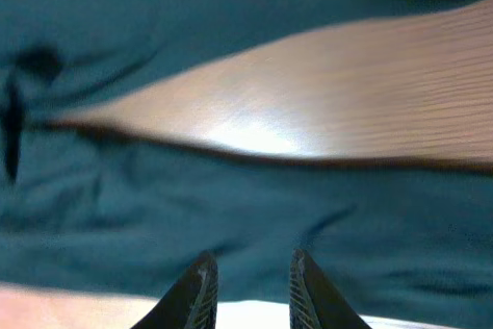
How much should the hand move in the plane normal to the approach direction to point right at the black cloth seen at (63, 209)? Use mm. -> 193 millimetres left, then 123 millimetres down
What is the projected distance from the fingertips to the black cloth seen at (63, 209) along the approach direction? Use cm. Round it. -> approximately 21 centimetres
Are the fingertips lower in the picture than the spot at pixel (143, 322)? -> no
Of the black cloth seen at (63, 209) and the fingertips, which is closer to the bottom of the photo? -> the fingertips
